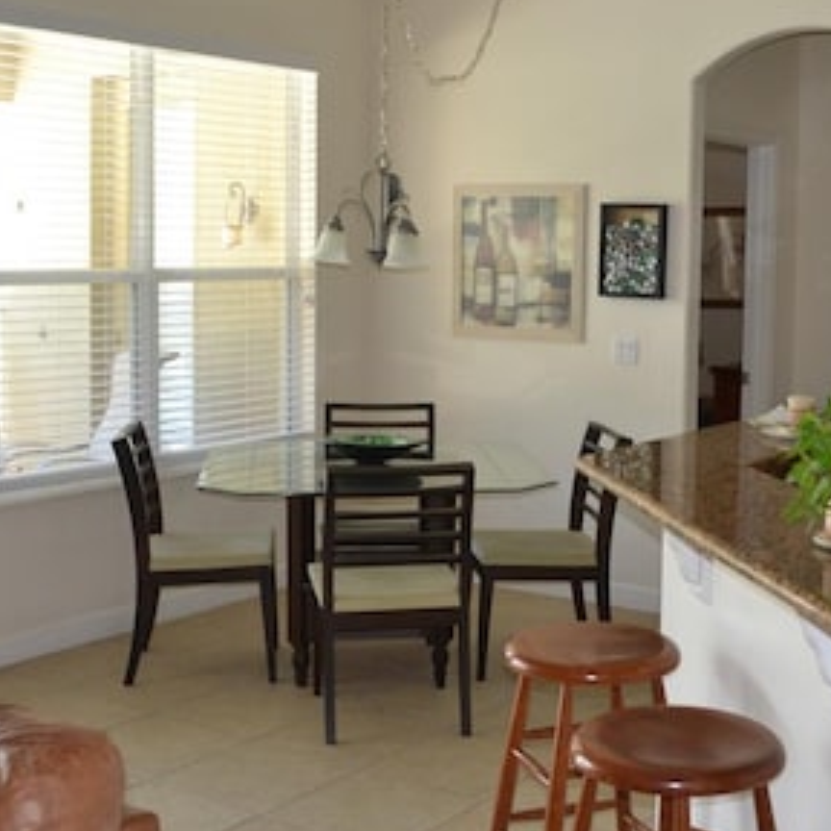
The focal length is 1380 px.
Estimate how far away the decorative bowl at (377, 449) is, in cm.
502.3
